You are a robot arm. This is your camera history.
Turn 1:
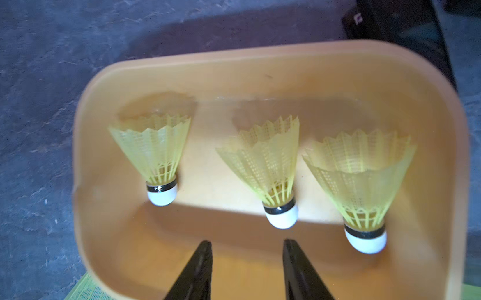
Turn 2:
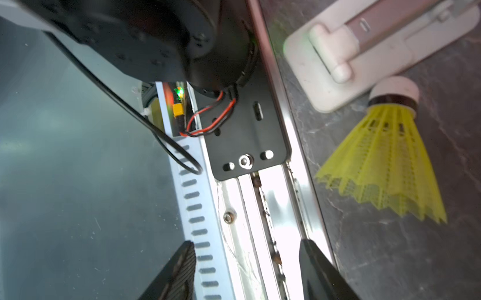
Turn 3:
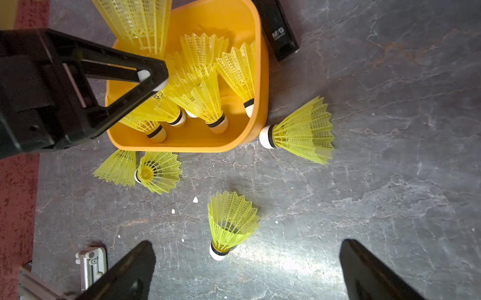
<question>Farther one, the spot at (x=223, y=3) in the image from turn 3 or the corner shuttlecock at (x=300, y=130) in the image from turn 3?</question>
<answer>spot at (x=223, y=3) in the image from turn 3</answer>
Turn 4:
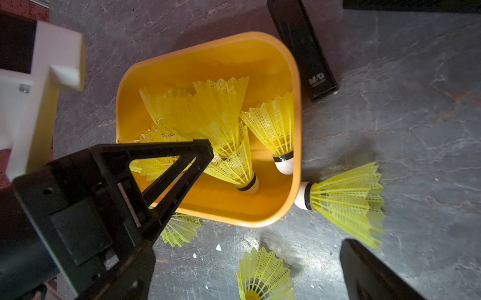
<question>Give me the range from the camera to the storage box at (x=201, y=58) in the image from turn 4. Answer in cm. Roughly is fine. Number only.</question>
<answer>21</answer>
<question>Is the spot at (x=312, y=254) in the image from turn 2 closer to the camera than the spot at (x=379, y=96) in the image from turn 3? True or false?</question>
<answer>true</answer>
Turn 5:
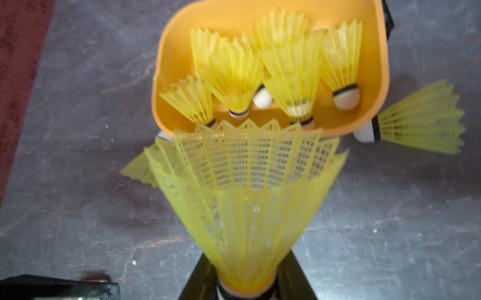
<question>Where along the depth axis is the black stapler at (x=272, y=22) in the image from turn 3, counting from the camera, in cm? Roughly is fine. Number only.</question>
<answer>21</answer>
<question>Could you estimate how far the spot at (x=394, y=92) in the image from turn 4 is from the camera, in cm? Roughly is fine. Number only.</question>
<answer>17</answer>
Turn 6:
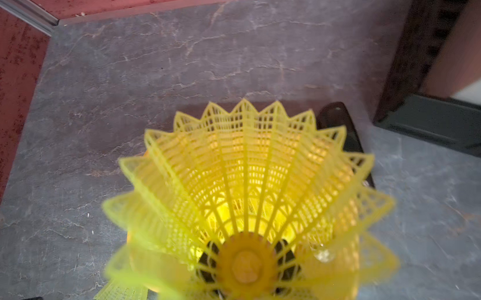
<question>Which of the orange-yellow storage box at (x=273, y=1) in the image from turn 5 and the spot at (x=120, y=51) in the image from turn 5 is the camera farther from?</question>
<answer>spot at (x=120, y=51) in the image from turn 5</answer>
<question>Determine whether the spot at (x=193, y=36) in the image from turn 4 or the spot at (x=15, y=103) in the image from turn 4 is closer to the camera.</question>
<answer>spot at (x=15, y=103) in the image from turn 4</answer>
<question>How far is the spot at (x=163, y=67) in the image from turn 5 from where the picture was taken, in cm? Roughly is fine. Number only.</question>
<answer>24</answer>
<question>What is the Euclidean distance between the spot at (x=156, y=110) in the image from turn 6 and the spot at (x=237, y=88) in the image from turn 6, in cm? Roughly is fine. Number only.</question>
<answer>15</answer>
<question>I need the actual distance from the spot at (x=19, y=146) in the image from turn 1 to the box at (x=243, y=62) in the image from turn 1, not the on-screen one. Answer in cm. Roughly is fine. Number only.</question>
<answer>35</answer>
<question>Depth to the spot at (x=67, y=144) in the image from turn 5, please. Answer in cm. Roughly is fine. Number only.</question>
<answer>37</answer>
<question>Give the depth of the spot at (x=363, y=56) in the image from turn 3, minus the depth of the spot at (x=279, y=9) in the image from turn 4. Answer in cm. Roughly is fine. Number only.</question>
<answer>3</answer>
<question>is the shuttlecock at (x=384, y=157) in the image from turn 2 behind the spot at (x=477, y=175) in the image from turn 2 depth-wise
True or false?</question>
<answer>false</answer>
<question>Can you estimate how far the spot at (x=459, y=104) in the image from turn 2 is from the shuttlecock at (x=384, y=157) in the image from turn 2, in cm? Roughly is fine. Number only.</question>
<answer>8</answer>
